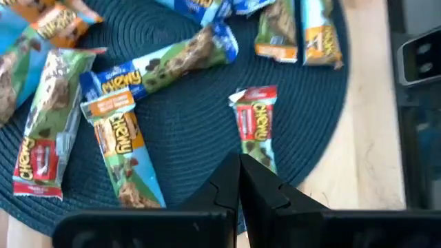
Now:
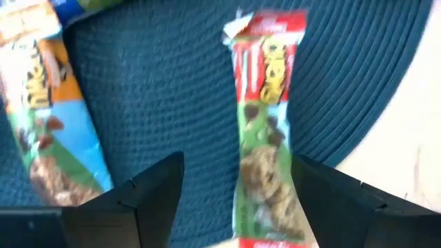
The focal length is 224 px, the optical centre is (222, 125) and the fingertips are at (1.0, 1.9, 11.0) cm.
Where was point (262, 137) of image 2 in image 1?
[259, 160]
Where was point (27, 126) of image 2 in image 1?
[119, 164]
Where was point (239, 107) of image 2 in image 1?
[243, 143]
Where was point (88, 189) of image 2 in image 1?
[153, 203]
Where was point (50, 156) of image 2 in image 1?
[132, 182]
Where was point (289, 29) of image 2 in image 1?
[267, 96]
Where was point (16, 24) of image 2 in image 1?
[108, 104]
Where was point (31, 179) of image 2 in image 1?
[120, 196]
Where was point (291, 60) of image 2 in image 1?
[270, 114]
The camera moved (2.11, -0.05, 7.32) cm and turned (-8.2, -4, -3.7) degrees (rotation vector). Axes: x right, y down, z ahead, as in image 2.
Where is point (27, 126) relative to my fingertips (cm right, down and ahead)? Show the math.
Same point in image 1: (119, 164)
Lens distortion: small
With the camera's turn undone = (119, 164) rotated by (8.2, 4, 3.7) degrees = (137, 125)
Shift in x = 137 − 27 = 110 px
Pixels from centre = 137 − 222 = -85 px
Depth = (focal length × move right − pixels from centre × move ahead) / shift = (224 × 2.11 − (-85) × 7.32) / 110 = (472.64 − (-622.2)) / 110 = 1094.84 / 110 = 10.0 cm
Right of the camera = (x − centre x) × depth / focal length = (27 − 222) × 10.0 / 224 = -8.7 cm
Down from the camera = (y − centre y) × depth / focal length = (126 − 125) × 10.0 / 224 = 0.0 cm
Offset = (right, down, depth) − fingertips = (-8.7, 0.0, 10.0) − (1.0, 1.9, 11.0) = (-9.7, -1.9, -1.0) cm
If I closed now, would that point be between the fingertips? no
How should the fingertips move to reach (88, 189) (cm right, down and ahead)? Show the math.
Same point in image 1: (153, 203)
Lens distortion: small
With the camera's turn undone = (153, 203) rotated by (8.2, 4, 3.7) degrees = (168, 164)
Shift in x = 168 − 88 = 80 px
Pixels from centre = 168 − 222 = -54 px
Depth = (focal length × move right − pixels from centre × move ahead) / shift = (224 × 2.11 − (-54) × 7.32) / 80 = (472.64 − (-395.28)) / 80 = 867.92 / 80 = 10.8 cm
Right of the camera = (x − centre x) × depth / focal length = (88 − 222) × 10.8 / 224 = -6.5 cm
Down from the camera = (y − centre y) × depth / focal length = (189 − 125) × 10.8 / 224 = 3.1 cm
Offset = (right, down, depth) − fingertips = (-6.5, 3.1, 10.8) − (1.0, 1.9, 11.0) = (-7.5, 1.2, -0.2) cm
If I closed now, would that point be between the fingertips? no
